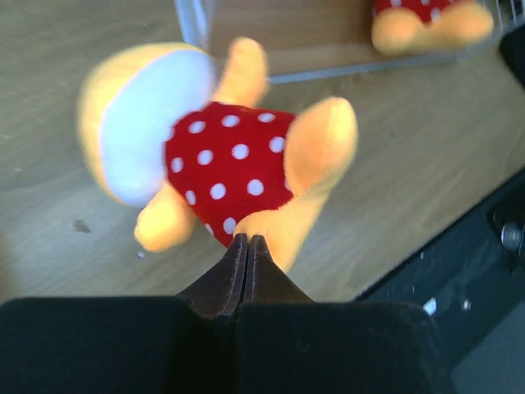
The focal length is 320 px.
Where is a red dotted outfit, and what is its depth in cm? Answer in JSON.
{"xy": [225, 149], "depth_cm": 15.7}
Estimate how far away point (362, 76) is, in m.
0.333
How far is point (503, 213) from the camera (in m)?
0.366
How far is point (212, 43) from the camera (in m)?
0.284
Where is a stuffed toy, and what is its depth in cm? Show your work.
Pixel: (408, 26)
Endpoints: (372, 27), (492, 27)
Size in the image = 492 - 372 = 120 px
Physical size ~ 9.7 cm
Distance from the camera = focal length * physical size / size in the image = 320 * 9.7 / 120 = 25.9 cm
